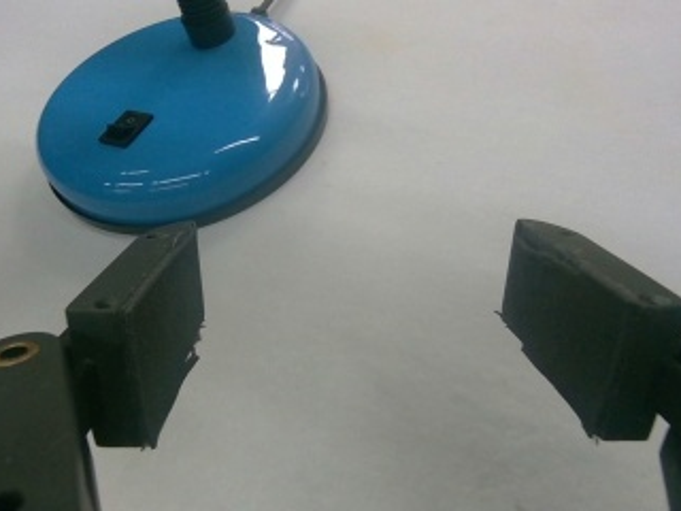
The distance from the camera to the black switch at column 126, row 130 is 19 cm.
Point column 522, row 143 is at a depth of 20 cm.
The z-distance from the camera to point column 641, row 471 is 13 cm.
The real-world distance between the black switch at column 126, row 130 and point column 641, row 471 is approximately 22 cm.
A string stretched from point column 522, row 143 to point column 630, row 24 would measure 11 cm.
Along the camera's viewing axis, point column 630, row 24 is 24 cm out.
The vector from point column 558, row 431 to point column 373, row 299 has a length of 7 cm.
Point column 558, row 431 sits 13 cm from the camera.
